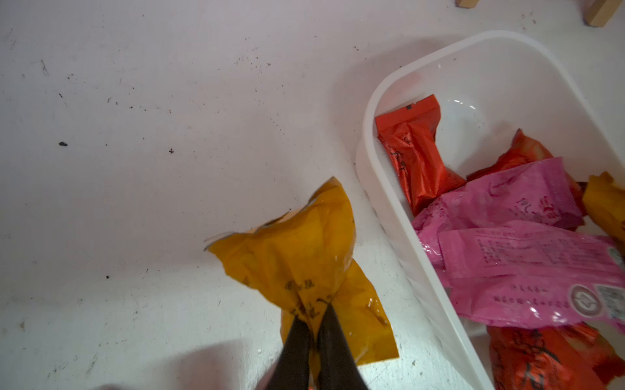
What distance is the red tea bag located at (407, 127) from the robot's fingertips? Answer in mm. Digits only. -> 148
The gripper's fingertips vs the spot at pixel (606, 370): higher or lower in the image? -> higher
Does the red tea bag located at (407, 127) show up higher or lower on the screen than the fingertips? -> higher
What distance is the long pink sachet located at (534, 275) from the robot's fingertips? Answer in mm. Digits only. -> 135
